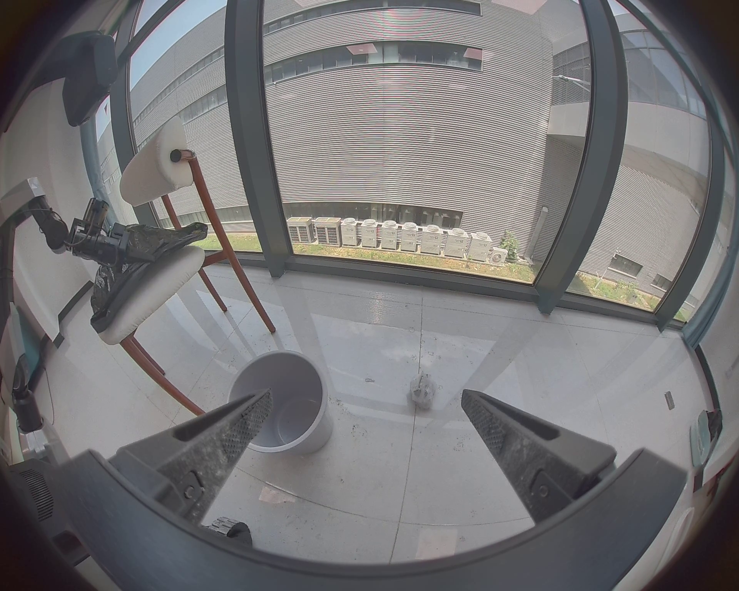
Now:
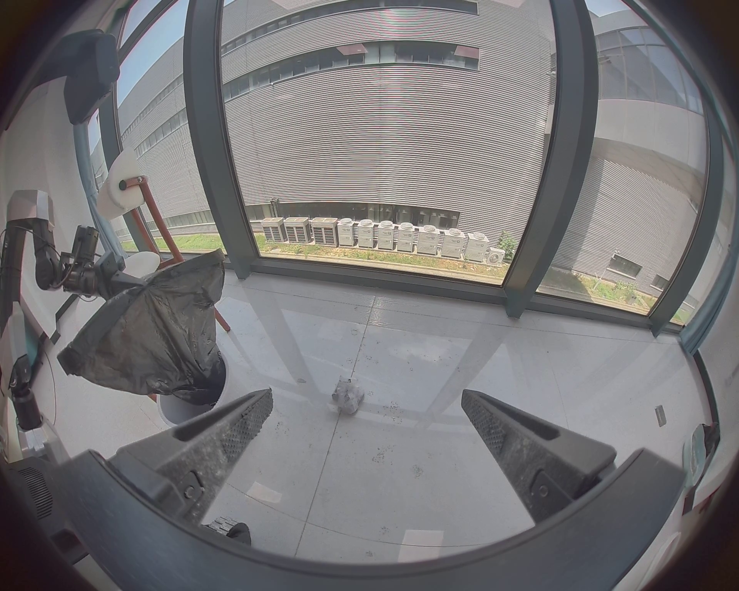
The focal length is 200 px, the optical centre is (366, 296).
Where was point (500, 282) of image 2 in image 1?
[532, 279]
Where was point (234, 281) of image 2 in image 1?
[267, 280]
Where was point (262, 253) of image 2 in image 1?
[294, 250]
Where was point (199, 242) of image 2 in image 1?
hidden
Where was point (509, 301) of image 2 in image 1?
[541, 297]
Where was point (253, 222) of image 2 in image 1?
[290, 218]
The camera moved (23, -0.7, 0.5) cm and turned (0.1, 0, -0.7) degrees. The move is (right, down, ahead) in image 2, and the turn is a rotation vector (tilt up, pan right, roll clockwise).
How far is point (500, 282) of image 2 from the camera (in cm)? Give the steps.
Match in image 1: (532, 279)
Lens distortion: too large to triangulate
Estimated depth ≈ 89.4 cm
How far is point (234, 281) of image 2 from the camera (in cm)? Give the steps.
Match in image 1: (267, 280)
Lens distortion: too large to triangulate
Estimated depth ≈ 106.1 cm
